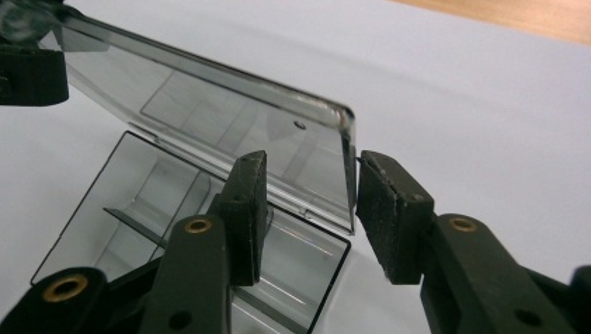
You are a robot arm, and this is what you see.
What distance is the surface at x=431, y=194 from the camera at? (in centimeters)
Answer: 20.8 centimeters.
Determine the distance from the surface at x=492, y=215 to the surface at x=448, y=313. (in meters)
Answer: Estimated: 0.164 meters.
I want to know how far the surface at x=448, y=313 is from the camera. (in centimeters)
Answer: 6.2 centimeters.
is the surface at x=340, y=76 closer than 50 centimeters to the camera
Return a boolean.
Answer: true
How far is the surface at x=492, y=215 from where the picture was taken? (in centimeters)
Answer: Estimated at 19.6 centimeters.
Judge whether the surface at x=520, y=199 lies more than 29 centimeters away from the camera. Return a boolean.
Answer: false
